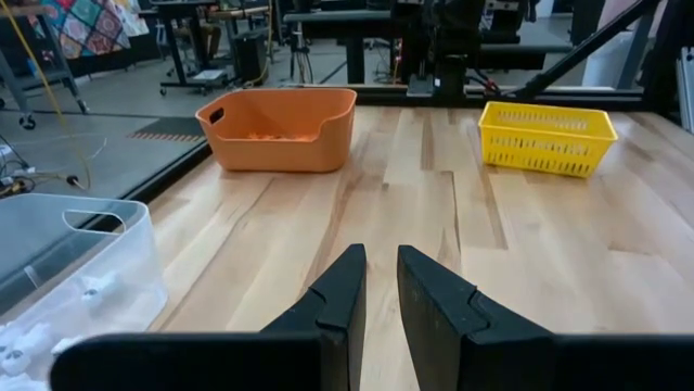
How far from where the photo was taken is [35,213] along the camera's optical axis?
0.909 feet

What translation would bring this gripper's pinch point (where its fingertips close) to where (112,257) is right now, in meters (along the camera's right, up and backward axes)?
(-0.166, -0.019, -0.118)

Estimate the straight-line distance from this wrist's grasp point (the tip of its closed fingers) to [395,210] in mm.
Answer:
281

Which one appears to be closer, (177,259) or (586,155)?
(177,259)

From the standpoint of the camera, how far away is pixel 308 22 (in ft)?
3.35

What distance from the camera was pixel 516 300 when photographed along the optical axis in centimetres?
27.1

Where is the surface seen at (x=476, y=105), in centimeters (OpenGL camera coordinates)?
(24.4, 17.9, -67.6)

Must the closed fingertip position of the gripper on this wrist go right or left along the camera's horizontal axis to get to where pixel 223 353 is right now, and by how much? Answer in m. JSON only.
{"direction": "left", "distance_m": 0.023}

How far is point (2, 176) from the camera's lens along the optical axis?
240.1 cm

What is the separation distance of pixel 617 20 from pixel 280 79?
4.18m

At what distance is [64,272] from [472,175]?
1.437ft

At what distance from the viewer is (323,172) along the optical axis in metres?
0.47

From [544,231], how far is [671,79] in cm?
49.3

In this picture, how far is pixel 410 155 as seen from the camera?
0.51 m

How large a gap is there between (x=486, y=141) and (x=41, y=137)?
158.21 inches

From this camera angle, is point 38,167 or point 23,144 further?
point 23,144

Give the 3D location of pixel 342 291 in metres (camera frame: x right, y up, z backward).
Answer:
(-0.002, -0.019, -0.074)

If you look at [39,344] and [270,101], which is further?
[270,101]

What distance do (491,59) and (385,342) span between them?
2.970ft

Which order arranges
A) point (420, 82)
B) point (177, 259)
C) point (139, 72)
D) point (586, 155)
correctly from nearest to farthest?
point (177, 259), point (586, 155), point (420, 82), point (139, 72)

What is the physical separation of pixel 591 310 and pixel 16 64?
492.3 centimetres

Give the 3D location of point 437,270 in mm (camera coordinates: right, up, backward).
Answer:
(21, -17, -85)

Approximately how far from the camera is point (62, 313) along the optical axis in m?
0.20

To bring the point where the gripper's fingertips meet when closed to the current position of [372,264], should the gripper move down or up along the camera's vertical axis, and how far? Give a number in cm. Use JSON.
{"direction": "down", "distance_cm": 3.9}

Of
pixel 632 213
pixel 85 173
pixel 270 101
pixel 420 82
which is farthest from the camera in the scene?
pixel 85 173

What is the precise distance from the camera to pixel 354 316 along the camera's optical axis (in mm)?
66

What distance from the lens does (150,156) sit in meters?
2.66
